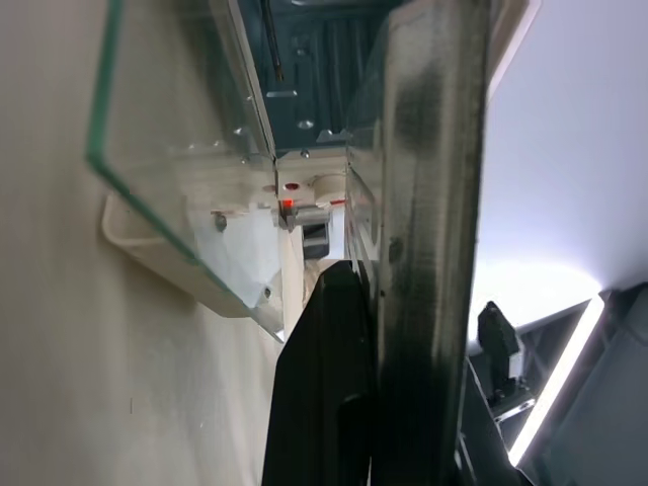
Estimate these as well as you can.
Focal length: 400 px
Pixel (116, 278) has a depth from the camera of 140 mm.
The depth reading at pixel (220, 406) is 237 mm.
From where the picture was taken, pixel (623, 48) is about 806 mm away.
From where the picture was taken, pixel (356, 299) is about 73 mm away.
